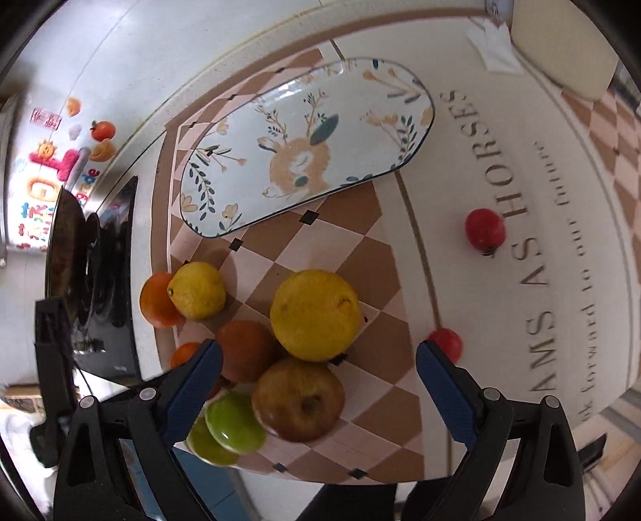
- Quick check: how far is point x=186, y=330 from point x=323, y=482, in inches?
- 9.1 in
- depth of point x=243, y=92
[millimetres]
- 278 mm
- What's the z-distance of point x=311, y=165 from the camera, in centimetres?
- 21.1 cm
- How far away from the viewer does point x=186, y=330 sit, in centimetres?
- 26.3 cm
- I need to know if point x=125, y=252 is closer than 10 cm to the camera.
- no
